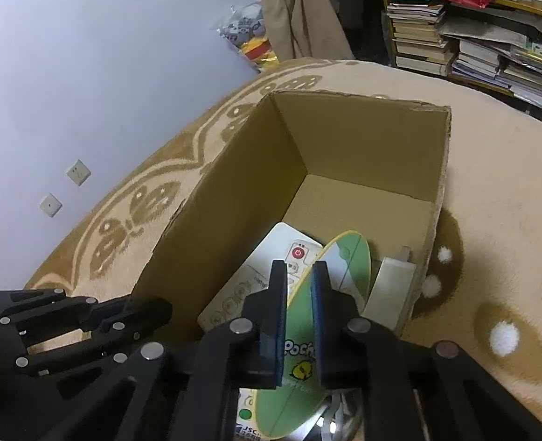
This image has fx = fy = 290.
The distance from the camera to the bookshelf at [476, 26] comes out to 23 inches.
Seen from the camera, the spot at pixel [380, 177] lies at a depth of 9 inches.
Going straight from the bookshelf at [476, 26] to the white adapter at [390, 288] covers 38 inches.
Of the spot at pixel [145, 216] and the open cardboard box at [364, 147], the one nearer the lens is the open cardboard box at [364, 147].
Of the spot at pixel [248, 223] and the wall at [190, 2], the one with the larger depth is the wall at [190, 2].
